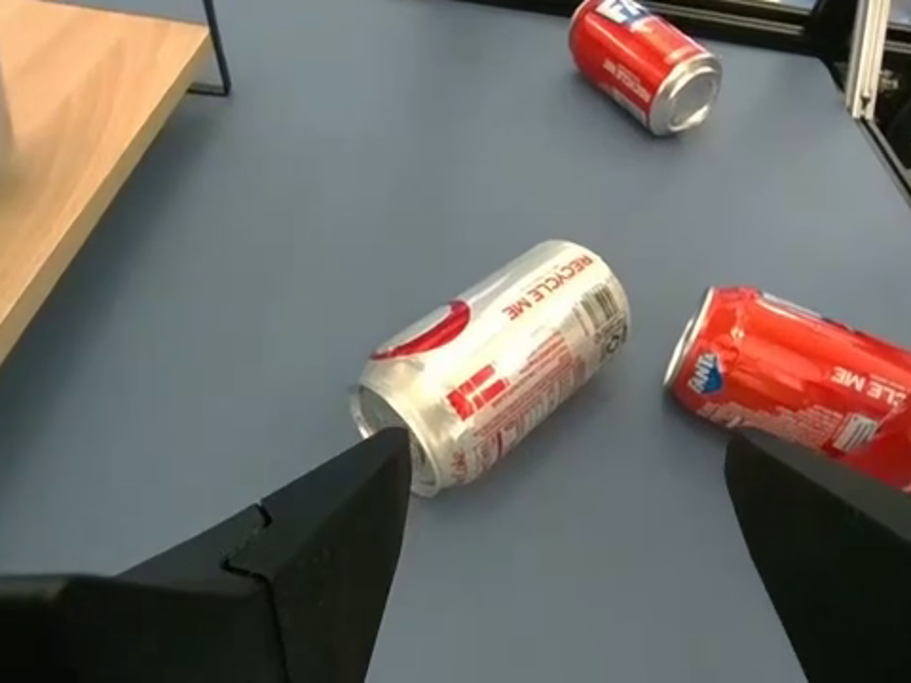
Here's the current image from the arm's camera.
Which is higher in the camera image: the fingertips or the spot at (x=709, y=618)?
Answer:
The fingertips
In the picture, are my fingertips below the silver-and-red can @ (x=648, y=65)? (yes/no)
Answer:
Yes
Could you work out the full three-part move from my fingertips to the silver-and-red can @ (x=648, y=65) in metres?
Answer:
0.084 meters right, 0.096 meters up and 0.379 meters forward
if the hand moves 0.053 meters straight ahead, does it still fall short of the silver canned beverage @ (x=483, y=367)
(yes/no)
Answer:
Yes
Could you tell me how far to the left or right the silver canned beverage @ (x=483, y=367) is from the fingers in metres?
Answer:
0.021 meters left
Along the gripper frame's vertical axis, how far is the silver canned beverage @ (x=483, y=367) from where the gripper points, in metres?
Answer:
0.029 meters down
